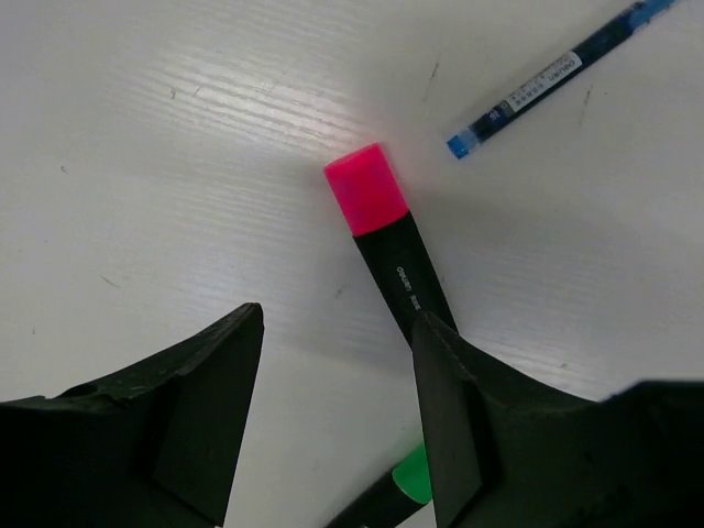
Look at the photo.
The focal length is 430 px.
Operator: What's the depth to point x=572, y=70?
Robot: approximately 16.7 cm
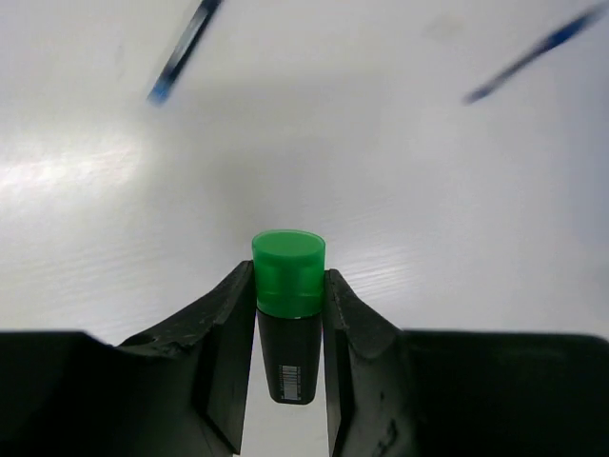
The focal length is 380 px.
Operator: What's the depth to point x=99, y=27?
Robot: approximately 23.4 cm
